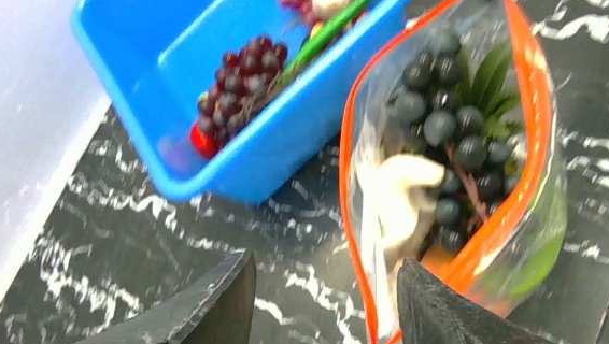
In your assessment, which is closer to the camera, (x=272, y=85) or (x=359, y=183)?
(x=359, y=183)

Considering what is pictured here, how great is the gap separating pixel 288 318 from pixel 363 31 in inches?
11.11

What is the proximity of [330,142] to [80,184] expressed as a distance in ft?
1.308

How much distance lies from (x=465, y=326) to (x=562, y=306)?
0.338 metres

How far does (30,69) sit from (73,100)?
73 mm

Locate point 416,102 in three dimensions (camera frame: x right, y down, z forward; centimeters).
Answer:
(6.4, -3.9, 26.6)

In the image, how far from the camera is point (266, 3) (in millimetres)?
661

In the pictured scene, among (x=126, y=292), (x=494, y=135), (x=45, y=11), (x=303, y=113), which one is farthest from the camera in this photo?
(x=45, y=11)

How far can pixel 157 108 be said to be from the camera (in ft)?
1.876

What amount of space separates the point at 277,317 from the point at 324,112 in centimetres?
21.3

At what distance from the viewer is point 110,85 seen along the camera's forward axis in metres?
0.533

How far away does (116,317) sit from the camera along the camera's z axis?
1.852 ft

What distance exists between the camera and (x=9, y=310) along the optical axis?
658mm

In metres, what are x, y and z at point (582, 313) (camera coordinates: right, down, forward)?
(0.223, 0.113, 0.352)

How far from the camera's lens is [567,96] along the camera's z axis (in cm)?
42.8

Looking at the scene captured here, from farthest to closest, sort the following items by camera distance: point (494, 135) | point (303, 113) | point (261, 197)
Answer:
point (261, 197)
point (303, 113)
point (494, 135)

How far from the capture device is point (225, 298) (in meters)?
0.117

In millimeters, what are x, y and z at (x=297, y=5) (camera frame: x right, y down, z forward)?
(-7, -204, 591)

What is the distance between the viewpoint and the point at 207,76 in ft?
2.159

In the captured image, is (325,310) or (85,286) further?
(85,286)

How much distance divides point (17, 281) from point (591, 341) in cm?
71.7

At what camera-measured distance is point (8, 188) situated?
680 mm

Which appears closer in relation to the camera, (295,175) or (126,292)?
(295,175)
